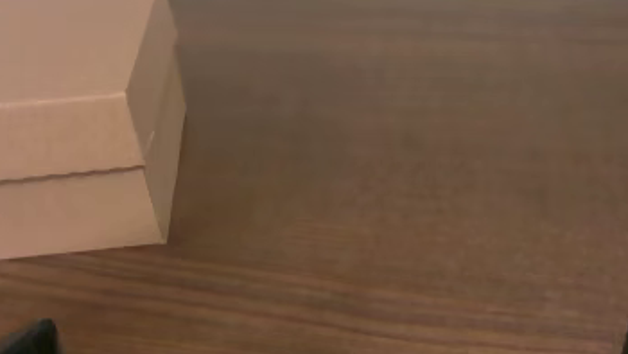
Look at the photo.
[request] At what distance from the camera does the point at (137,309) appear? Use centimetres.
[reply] About 29.7 centimetres
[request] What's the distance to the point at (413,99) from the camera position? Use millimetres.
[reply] About 429 millimetres
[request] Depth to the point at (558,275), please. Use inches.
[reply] About 11.8 inches
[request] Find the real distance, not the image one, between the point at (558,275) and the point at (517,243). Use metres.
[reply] About 0.028 metres
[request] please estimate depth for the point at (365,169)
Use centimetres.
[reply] About 36.9 centimetres
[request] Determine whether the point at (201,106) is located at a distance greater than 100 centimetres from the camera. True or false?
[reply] False
